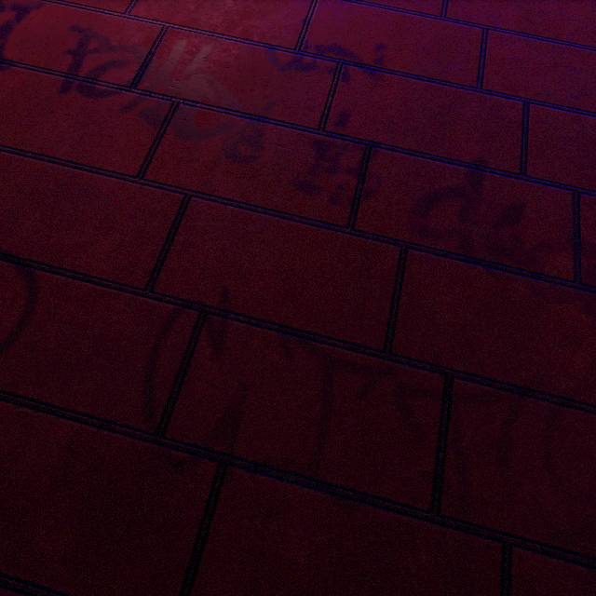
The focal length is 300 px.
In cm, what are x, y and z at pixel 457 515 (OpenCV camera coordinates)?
(55, 75, 102)

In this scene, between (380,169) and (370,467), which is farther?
(380,169)

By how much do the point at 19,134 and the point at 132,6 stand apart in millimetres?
1008

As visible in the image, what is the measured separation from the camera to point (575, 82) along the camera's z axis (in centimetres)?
162

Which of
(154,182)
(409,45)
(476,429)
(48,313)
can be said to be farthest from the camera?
(409,45)

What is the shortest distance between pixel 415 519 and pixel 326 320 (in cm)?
75

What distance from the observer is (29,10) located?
1.68 metres

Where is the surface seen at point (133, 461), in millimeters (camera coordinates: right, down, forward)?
(-578, 575, 1048)

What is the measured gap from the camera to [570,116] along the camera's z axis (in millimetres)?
1547

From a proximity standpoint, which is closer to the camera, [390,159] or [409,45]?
[390,159]

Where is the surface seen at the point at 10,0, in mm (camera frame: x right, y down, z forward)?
(-1635, -1694, 1696)

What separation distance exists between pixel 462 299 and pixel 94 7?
2.52m

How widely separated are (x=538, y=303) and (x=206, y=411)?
1.42m

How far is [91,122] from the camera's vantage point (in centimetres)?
146

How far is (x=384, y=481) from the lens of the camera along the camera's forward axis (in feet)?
3.44

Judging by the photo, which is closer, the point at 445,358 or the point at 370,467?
the point at 370,467

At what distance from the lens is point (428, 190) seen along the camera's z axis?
1.40 meters

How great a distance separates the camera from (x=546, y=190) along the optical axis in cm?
141

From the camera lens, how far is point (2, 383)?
1112 mm

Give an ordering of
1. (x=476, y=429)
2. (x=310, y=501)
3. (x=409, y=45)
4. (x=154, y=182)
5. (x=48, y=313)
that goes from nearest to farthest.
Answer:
(x=310, y=501), (x=476, y=429), (x=48, y=313), (x=154, y=182), (x=409, y=45)

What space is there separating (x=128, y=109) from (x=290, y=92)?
0.82m

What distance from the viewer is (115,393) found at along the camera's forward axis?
1.11 m

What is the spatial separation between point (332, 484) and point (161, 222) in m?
1.26
